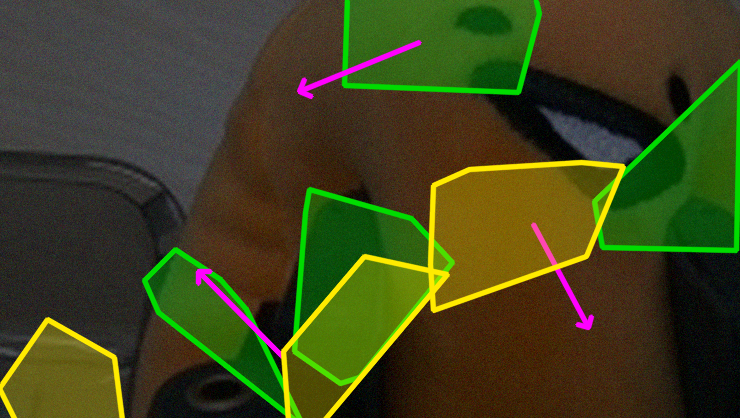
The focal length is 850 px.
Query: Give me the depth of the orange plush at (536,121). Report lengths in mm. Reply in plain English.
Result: Depth: 80 millimetres.
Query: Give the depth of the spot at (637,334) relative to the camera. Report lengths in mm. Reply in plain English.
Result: The depth is 80 millimetres.
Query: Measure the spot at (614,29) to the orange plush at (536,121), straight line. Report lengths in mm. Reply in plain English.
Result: That's roughly 14 millimetres.
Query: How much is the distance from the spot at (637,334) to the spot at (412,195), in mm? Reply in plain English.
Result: About 26 millimetres, straight-line.
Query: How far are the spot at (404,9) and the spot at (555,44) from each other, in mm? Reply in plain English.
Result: Best guess: 16 millimetres.
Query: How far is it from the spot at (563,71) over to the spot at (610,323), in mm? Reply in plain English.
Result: About 25 millimetres apart.
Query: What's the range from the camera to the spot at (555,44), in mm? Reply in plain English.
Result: Close to 82 millimetres.
